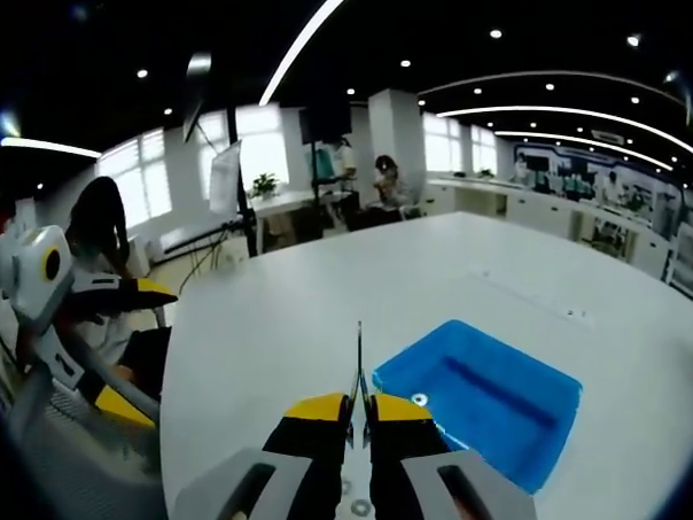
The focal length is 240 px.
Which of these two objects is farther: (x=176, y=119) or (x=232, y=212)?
(x=176, y=119)

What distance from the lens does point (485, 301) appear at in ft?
1.145

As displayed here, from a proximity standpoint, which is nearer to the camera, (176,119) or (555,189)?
(176,119)

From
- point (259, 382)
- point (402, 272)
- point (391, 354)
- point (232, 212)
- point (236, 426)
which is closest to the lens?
point (236, 426)

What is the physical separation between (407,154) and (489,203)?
65.76 inches

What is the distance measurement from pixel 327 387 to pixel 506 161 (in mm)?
6594

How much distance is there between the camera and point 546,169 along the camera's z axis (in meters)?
3.492

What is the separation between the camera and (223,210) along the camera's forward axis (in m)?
0.717

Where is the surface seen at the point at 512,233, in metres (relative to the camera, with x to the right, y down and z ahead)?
(0.562, -0.101, 0.687)

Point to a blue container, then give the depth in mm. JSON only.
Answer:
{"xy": [492, 397], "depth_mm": 181}

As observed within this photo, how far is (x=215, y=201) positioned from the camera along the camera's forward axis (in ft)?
2.597

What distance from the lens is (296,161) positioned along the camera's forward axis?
4.258m

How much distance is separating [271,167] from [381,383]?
4531mm

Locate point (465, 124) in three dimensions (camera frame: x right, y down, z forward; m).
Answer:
(2.863, -3.414, 4.808)

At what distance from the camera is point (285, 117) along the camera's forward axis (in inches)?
153.92

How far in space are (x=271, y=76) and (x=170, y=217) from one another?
9.614ft

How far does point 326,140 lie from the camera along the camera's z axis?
1.731 m

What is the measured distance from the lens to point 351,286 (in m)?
0.449
